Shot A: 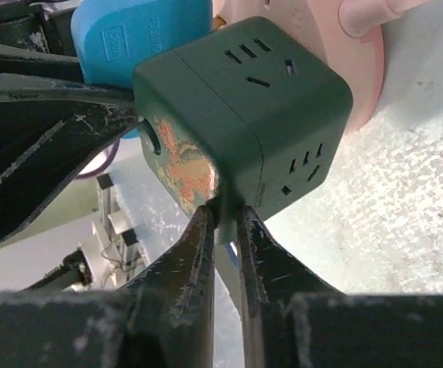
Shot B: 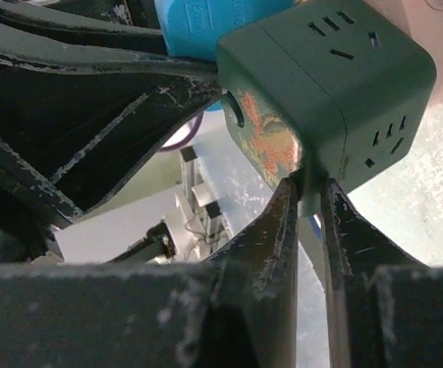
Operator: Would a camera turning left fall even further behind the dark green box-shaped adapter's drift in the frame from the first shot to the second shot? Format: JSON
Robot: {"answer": "yes"}
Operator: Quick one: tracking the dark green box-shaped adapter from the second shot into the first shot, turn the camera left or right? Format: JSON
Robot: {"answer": "left"}
